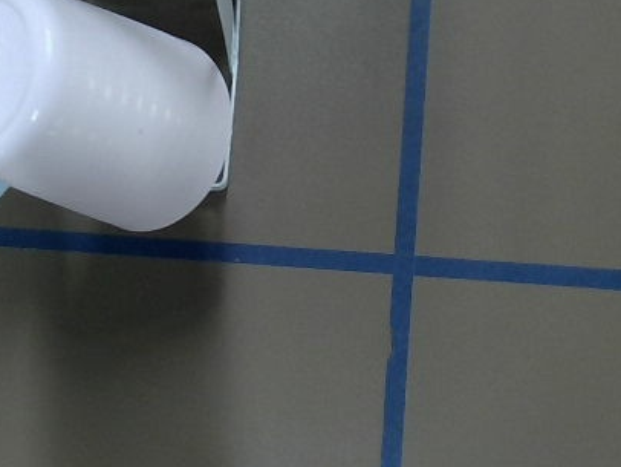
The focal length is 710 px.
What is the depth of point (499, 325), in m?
0.344
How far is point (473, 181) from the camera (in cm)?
34.7
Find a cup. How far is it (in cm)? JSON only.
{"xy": [58, 97], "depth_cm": 20.0}
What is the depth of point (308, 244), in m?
0.352
